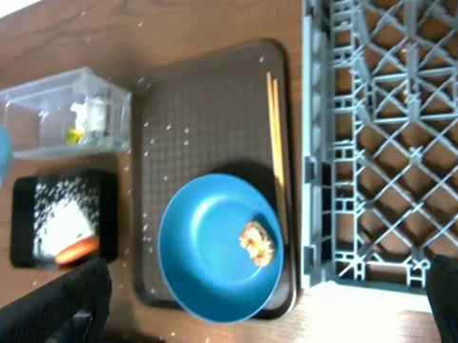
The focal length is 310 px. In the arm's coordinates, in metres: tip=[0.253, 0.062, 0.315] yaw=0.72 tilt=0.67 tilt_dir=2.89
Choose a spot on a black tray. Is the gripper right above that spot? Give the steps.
Black tray: at (200, 118)
Going straight down, the gripper lands at: (377, 225)
Offset right in the picture ≈ -0.271 m
Offset up in the picture ≈ 0.166 m
Picture right, in the arm's axes = (cos(yaw), sin(yaw)) = (cos(0.72), sin(0.72)) = (0.752, 0.659)
Picture up, in the arm's axes = (-sin(yaw), cos(yaw)) = (-0.659, 0.752)
Move = offset right × picture right + offset up × picture up = -0.271 × (0.752, 0.659) + 0.166 × (-0.659, 0.752) = (-0.313, -0.054) m
Goal = tip + move = (0.253, 0.062) + (-0.313, -0.054) = (-0.060, 0.008) m
Distance to move = √((-0.313)² + (-0.054)²) = 0.318 m
Lined up (within 0.02 m)? 0.318 ≥ 0.02, so no
